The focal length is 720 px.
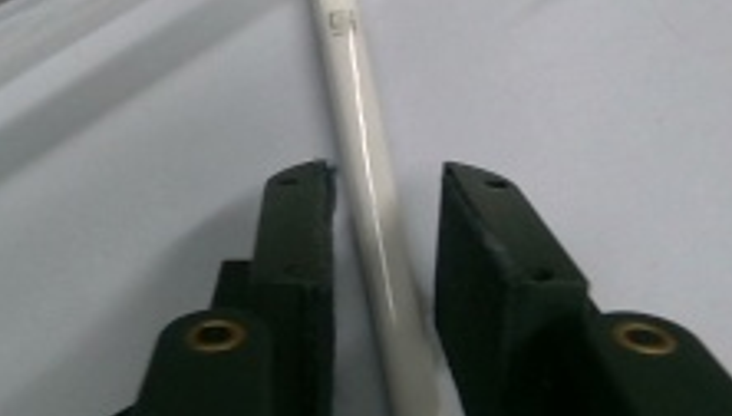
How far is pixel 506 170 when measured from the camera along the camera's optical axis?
127 mm

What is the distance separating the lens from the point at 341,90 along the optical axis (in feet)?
0.418

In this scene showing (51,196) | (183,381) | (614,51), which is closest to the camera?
(183,381)

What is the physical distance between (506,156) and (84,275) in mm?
74

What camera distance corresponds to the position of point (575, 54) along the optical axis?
138 millimetres

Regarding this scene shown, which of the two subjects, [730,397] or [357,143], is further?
[357,143]

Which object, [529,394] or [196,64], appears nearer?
[529,394]

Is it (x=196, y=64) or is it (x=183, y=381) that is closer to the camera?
(x=183, y=381)

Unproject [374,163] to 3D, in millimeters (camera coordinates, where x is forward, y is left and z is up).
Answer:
(123, -1, 8)

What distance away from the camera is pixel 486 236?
0.081 metres

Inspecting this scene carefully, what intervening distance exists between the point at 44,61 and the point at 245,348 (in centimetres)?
8.2

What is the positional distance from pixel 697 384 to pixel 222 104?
0.285 ft

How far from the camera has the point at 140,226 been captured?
114mm

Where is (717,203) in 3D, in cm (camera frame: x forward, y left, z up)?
(13.0, -6.2, 0.1)

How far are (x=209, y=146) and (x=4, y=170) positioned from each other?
0.110 feet

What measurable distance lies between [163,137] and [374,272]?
0.042 metres

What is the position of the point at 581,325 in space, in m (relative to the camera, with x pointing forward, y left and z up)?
(0.072, -0.021, -0.011)

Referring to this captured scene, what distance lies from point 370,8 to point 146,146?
0.050 metres

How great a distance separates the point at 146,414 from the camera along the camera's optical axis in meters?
0.058

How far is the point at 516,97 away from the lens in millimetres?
133

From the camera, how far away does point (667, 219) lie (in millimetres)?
127

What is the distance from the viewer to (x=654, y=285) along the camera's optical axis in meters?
0.122

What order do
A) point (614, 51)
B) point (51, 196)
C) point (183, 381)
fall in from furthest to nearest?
point (614, 51)
point (51, 196)
point (183, 381)
